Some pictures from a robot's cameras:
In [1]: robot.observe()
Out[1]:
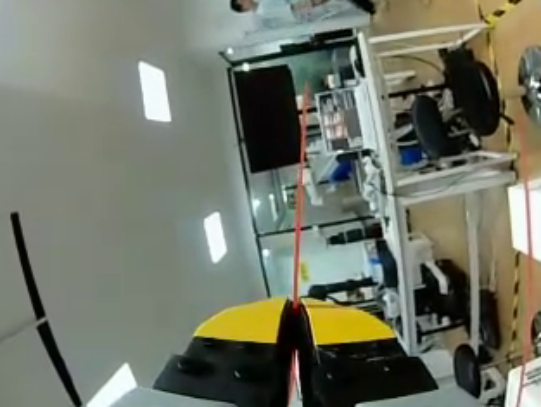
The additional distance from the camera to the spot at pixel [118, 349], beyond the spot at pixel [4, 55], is 0.83m.
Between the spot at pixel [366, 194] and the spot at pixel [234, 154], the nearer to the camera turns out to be the spot at pixel [366, 194].
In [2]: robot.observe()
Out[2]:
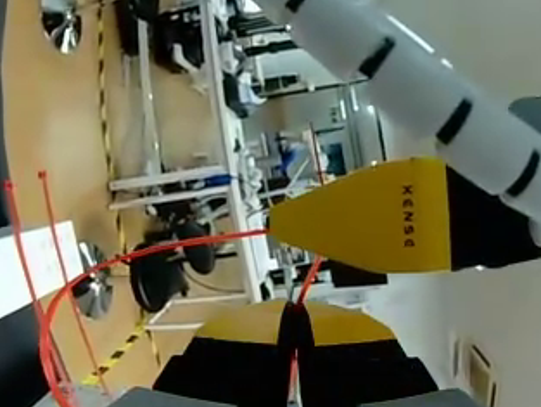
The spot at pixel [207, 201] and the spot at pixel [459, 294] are 3.08m apart.
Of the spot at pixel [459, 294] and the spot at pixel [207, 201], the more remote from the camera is the spot at pixel [459, 294].
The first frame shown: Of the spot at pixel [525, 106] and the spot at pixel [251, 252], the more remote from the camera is the spot at pixel [251, 252].
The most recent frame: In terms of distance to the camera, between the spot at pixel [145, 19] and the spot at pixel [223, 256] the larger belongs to the spot at pixel [223, 256].
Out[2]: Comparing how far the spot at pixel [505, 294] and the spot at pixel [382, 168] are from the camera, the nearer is the spot at pixel [382, 168].
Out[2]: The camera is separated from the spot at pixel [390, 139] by 5.16m.
